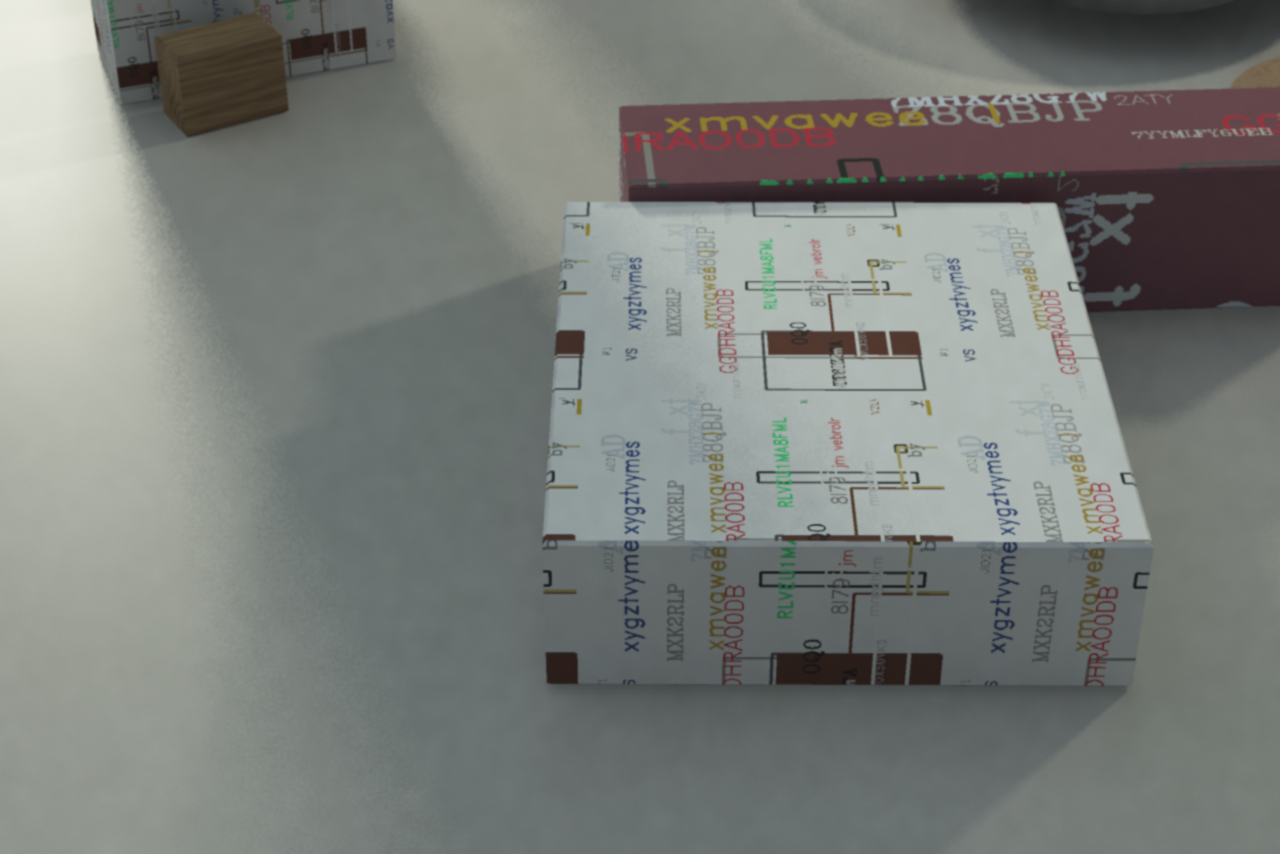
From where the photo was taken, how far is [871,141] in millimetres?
613

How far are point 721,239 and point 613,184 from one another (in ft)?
0.36

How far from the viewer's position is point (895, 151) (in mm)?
609

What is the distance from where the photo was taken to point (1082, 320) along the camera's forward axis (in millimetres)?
549

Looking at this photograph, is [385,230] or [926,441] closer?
[926,441]

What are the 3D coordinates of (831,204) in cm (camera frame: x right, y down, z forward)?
(4.9, -5.7, 59.4)

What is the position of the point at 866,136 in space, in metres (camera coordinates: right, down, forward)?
(0.060, -0.077, 0.615)

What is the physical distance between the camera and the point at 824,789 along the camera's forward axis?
0.48m

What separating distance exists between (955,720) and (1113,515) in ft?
0.18

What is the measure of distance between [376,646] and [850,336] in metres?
0.13

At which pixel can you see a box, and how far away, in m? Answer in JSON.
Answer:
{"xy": [834, 451], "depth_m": 0.505}

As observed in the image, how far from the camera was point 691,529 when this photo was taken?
0.48 meters

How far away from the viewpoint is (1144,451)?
573 mm

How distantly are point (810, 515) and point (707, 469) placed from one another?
2.7 cm

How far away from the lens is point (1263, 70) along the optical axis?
2.410 ft

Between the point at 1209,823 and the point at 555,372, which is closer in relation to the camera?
the point at 1209,823

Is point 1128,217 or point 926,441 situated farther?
point 1128,217

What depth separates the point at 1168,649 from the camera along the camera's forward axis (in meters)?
0.51
